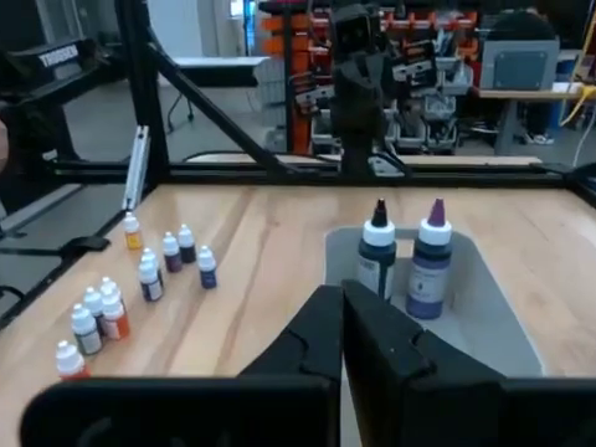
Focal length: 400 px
What's the 3D distance the point at column 282, row 77 to the point at column 201, row 42?
Answer:
About 2.54 m
Is the point at column 201, row 42 more remote from the camera than the point at column 282, row 77?
Answer:
Yes
Identify the one closer to the camera: the point at column 60, row 306 or the point at column 468, row 144.
Answer:
The point at column 60, row 306
Length of the straight line joining the point at column 468, row 144 and the point at column 461, row 81?
Answer:
About 0.94 m
camera to the point at column 461, row 81 distance pls
Answer:
About 2.01 m
